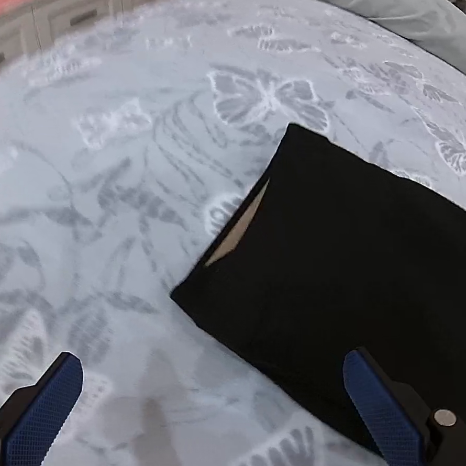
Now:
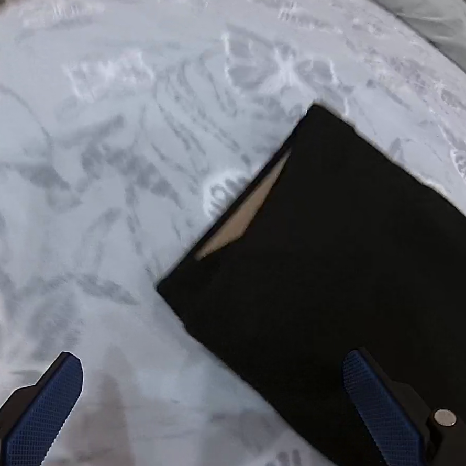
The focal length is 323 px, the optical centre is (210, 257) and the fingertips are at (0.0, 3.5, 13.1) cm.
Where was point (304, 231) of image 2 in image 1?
[292, 236]
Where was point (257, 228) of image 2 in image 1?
[249, 238]
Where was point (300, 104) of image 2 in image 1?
[283, 127]
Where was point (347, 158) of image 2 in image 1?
[328, 167]
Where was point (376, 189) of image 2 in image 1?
[355, 191]
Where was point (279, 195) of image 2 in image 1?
[267, 208]
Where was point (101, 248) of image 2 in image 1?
[123, 270]
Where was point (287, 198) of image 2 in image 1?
[275, 210]
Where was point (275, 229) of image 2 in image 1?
[267, 238]
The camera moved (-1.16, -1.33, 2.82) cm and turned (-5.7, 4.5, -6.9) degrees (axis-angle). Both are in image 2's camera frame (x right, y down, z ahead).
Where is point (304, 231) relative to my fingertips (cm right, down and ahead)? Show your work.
Match in image 1: (292, 236)
Lens distortion: small
Corrected for the turn = (292, 236) rotated by (5.7, -4.5, 6.9) degrees = (270, 213)
Shift in x = 270 - 304 = -34 px
Pixels from centre = 270 - 210 = 60 px
Depth = (focal length * move right - pixels from centre * move ahead) / shift = (323 * (-1.16) - 60 * 2.82) / (-34) = (-374.68 - 169.2) / (-34) = -543.88 / (-34) = 16.0 cm
Right of the camera = (x - centre x) * depth / focal length = (304 - 210) * 16.0 / 323 = 4.7 cm
Down from the camera = (y - centre y) * depth / focal length = (231 - 257) * 16.0 / 323 = -1.3 cm
From the fingertips = (right, down, depth) - fingertips = (4.7, -1.3, 16.0) - (0.0, 3.5, 13.1) = (4.7, -4.8, 2.9) cm
Between the fingers? no
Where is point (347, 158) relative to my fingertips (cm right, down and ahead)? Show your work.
Match in image 1: (328, 167)
Lens distortion: too large to triangulate
Depth ~ 17.7 cm
Right of the camera ~ 8.3 cm
Down from the camera ~ -6.0 cm
From the fingertips = (right, down, depth) - fingertips = (8.3, -6.0, 17.7) - (0.0, 3.5, 13.1) = (8.3, -9.5, 4.6) cm
Between the fingers? no
